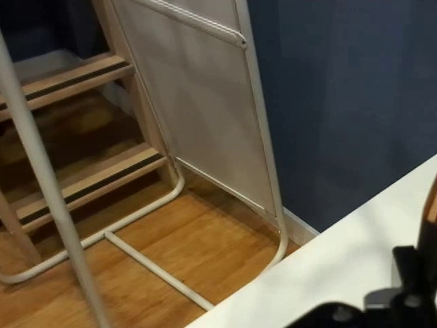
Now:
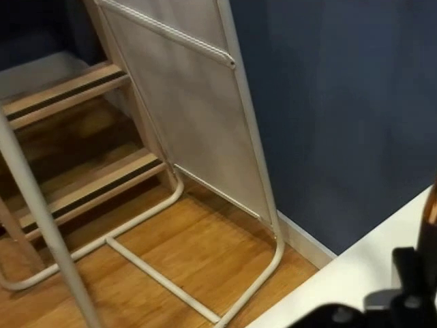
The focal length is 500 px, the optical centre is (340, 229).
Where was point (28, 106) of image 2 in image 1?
[30, 92]
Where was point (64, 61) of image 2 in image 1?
[62, 57]
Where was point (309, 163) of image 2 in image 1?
[315, 153]
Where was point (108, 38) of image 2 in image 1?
[111, 26]
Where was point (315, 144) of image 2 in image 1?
[322, 132]
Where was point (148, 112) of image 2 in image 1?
[150, 103]
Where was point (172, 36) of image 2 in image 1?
[180, 18]
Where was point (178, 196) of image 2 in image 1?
[178, 192]
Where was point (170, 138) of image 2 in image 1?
[173, 129]
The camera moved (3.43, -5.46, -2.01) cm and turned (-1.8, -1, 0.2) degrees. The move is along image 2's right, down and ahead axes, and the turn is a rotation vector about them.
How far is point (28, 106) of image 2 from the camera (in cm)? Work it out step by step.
Match in image 1: (30, 92)
Lens distortion: small
With the camera's turn undone = (30, 92) rotated by (1.8, 1, -0.2) degrees = (39, 78)
Shift in y = 78 - 106 = -28 px
Pixels from centre = 78 - 229 = -151 px
Depth = (focal length * move down - pixels from centre * move ahead) / shift = (500 * (-5.46) - (-151) * (-2.01)) / (-28) = (-2730 - 303.51) / (-28) = -3033.51 / (-28) = 108.3 cm
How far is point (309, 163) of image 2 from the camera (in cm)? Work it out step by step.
Match in image 1: (315, 153)
Lens distortion: small
With the camera's turn undone = (315, 153) rotated by (1.8, 1, -0.2) degrees = (323, 137)
Shift in y = 137 - 163 = -26 px
Pixels from centre = 137 - 229 = -92 px
Depth = (focal length * move down - pixels from centre * move ahead) / shift = (500 * (-5.46) - (-92) * (-2.01)) / (-26) = (-2730 - 184.92) / (-26) = -2914.92 / (-26) = 112.1 cm
